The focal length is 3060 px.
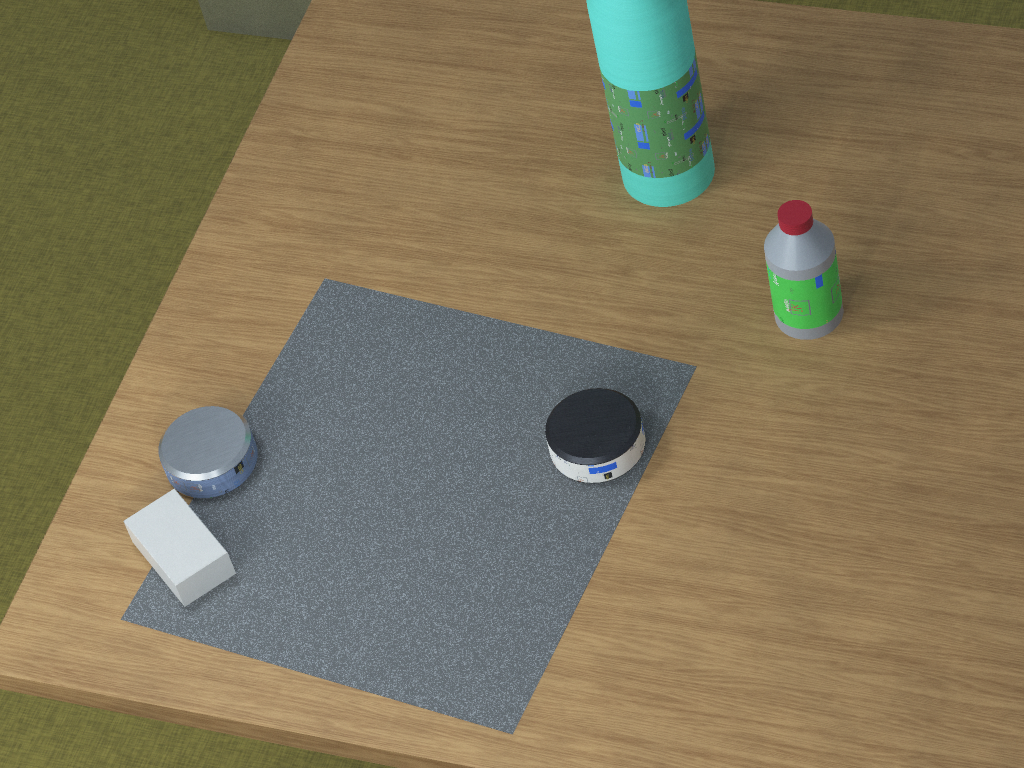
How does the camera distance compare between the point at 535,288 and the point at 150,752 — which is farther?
the point at 150,752

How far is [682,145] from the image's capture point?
281.5 cm

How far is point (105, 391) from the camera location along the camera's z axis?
4.060 metres

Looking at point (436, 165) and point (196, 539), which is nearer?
point (196, 539)

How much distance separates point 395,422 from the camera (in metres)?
2.760

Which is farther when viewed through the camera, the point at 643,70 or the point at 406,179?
the point at 406,179

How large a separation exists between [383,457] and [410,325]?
154 mm

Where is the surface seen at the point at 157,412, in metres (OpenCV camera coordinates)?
(-0.326, 0.026, 2.815)

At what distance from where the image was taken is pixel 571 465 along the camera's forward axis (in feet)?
8.733

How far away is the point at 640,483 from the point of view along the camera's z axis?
8.761ft

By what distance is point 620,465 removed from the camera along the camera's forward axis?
2.663m

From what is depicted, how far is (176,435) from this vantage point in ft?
9.012

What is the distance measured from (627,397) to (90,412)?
150.1 cm

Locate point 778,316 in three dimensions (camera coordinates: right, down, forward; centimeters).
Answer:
(23.8, -6.0, 273.9)

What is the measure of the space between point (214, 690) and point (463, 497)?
0.914 ft

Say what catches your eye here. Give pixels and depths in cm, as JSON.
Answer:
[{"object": "can", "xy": [595, 435], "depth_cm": 266.7}, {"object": "bottle", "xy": [803, 273], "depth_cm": 267.2}]

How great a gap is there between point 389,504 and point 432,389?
131 millimetres

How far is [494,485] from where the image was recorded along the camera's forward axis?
2695 millimetres
